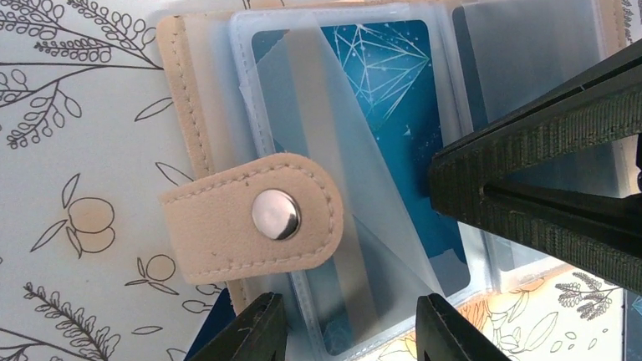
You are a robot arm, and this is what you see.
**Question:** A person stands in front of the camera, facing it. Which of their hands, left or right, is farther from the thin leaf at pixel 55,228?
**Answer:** Left.

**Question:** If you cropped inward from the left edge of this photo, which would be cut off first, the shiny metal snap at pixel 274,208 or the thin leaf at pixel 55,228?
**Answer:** The thin leaf.

